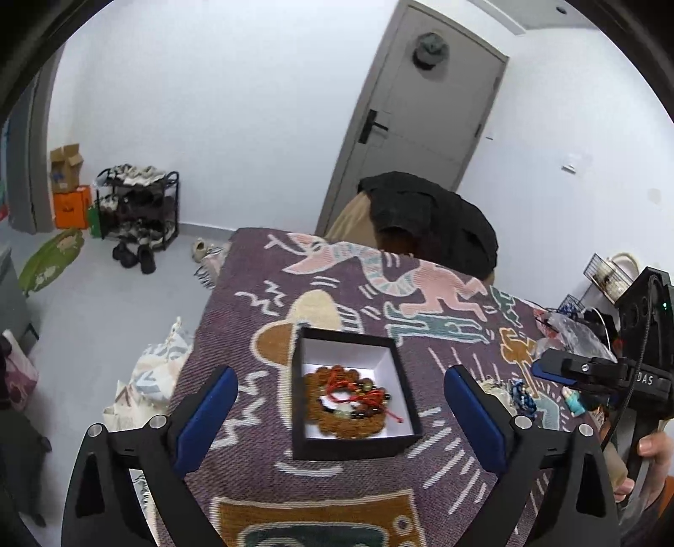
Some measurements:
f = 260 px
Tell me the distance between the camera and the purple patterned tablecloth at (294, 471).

~18.3 cm.

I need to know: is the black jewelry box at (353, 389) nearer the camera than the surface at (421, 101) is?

Yes.

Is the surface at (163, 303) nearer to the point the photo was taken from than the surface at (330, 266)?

No.

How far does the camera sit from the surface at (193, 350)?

~22.9 cm.

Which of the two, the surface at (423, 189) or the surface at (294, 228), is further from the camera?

The surface at (294, 228).

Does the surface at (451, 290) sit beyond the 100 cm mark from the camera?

No.

